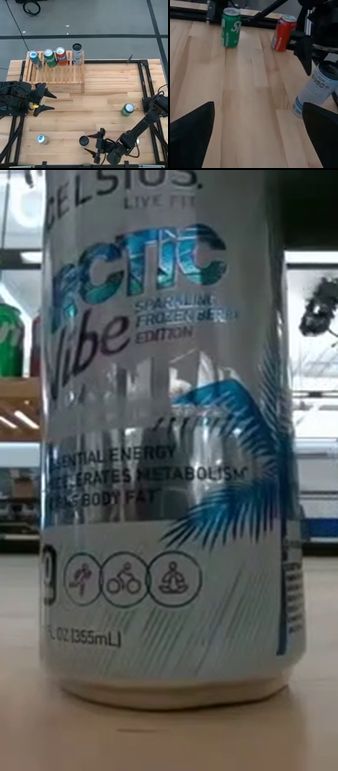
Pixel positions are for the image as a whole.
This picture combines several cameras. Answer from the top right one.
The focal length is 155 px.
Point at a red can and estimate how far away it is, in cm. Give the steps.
Position in the image: (283, 32)
Edges: (275, 49), (290, 15)
Size in the image = sqrt((290 - 275)**2 + (49 - 15)**2) = 37 px
Physical size ~ 12.8 cm
Depth = focal length * physical size / size in the image = 155 * 12.8 / 37 = 53.6 cm
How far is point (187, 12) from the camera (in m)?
0.677
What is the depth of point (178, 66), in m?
0.465
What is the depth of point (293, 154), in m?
0.340
